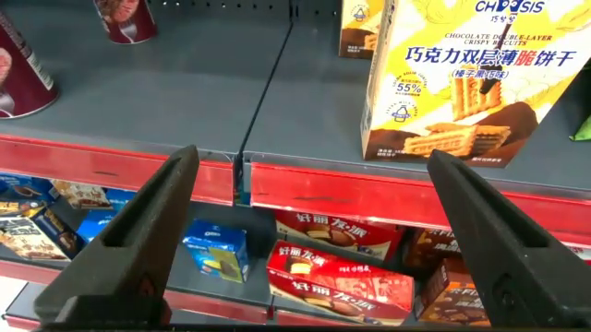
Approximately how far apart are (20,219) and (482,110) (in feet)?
2.301

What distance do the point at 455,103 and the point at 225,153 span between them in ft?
0.613

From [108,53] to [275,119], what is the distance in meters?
0.261

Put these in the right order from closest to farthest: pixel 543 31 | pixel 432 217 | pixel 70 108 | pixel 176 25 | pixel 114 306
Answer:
pixel 114 306, pixel 543 31, pixel 432 217, pixel 70 108, pixel 176 25

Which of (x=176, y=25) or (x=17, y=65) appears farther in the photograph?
(x=176, y=25)

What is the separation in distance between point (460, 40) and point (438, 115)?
2.24 inches

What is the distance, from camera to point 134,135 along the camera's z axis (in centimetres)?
28.6

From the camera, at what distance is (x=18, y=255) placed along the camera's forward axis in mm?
634

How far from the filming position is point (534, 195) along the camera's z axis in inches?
9.72

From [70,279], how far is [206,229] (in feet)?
1.715

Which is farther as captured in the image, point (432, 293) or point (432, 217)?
point (432, 293)

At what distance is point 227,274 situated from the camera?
1.974 ft

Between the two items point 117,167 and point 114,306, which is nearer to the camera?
point 114,306

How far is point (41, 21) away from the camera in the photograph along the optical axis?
1.482 ft

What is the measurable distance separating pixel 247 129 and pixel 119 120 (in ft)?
0.432

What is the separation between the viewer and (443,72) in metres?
0.194

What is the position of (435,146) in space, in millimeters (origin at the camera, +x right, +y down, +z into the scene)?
(113, -16, 241)

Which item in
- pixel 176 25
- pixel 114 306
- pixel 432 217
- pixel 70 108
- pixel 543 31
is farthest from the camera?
pixel 176 25

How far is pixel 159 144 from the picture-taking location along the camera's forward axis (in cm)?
27.8

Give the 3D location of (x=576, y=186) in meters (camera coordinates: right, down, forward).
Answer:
(0.229, 0.017, 0.242)

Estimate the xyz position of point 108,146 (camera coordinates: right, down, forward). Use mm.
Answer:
(-176, -18, 285)

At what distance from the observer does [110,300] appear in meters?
0.062

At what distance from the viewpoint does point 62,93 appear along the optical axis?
0.333 meters
